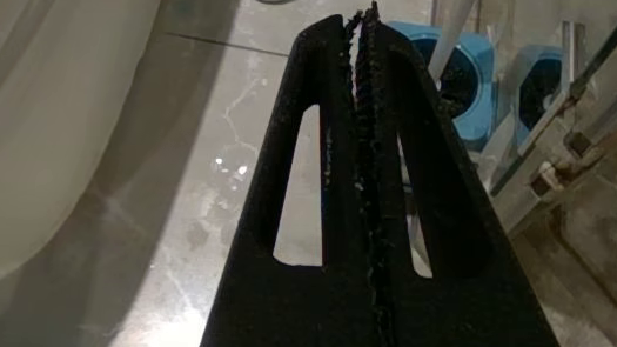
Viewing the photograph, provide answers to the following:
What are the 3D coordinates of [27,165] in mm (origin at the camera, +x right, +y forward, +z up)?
(-241, 641, 7)

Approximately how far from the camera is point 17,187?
2.099ft

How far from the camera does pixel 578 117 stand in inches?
16.70

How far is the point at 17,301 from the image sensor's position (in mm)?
709

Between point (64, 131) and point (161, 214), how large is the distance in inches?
5.14

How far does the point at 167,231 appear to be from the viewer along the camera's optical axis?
743mm

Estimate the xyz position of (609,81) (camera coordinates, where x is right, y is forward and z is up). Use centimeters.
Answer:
(15.3, 38.8, 4.7)

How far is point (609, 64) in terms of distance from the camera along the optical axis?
0.388 metres

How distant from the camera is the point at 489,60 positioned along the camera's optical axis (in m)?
0.630

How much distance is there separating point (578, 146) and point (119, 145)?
482 mm

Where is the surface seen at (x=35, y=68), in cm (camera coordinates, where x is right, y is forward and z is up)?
(-21.4, 57.8, 8.2)

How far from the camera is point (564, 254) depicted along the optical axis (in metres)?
0.755

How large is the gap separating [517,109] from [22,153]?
1.312 feet

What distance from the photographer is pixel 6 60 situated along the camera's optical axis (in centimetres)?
42.0

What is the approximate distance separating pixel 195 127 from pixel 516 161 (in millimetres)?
359

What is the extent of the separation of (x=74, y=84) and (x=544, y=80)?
0.406 metres

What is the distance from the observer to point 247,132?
78.3cm
